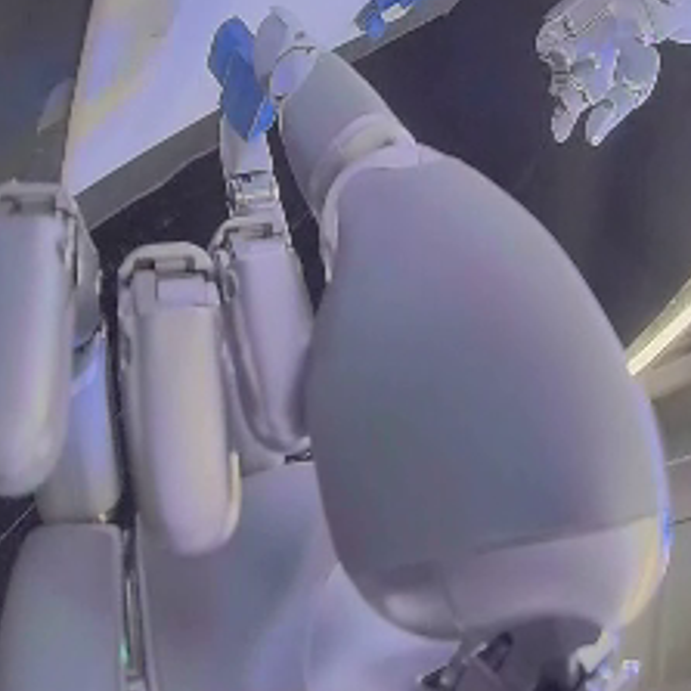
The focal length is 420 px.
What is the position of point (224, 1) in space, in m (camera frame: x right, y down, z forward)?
(-0.043, -0.093, 0.118)

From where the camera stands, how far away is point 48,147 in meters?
0.12

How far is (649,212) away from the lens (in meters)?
1.02

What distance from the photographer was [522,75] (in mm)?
899

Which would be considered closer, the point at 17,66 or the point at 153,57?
the point at 17,66

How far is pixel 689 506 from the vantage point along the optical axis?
2.23 metres

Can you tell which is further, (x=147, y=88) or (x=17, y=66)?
(x=147, y=88)

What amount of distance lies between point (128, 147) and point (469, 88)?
0.98 metres

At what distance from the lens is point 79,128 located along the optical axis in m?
0.12

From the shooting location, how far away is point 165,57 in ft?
0.41

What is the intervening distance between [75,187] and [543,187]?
1.14 m

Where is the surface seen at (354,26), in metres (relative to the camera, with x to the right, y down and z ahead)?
(0.007, -0.195, 0.279)

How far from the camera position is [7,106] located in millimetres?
85

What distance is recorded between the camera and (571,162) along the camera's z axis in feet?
3.26

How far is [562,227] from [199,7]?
119.1 cm

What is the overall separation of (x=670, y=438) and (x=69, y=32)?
3.22 meters

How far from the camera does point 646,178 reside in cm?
97.9

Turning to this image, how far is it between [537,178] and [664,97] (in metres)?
0.43

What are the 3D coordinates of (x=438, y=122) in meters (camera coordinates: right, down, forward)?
(0.242, -0.451, 0.983)

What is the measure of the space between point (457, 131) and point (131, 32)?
103.1cm
